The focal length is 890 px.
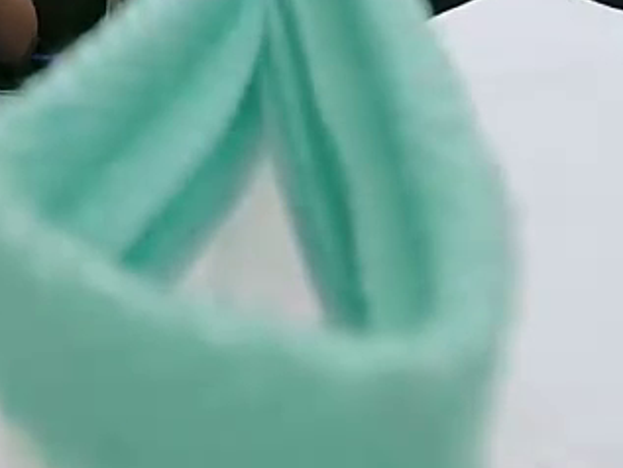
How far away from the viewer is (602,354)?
343 millimetres

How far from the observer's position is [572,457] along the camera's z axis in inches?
11.76

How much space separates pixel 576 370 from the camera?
0.336m

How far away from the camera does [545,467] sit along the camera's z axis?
296mm

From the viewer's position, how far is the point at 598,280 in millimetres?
383

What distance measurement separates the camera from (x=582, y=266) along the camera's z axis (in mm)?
391
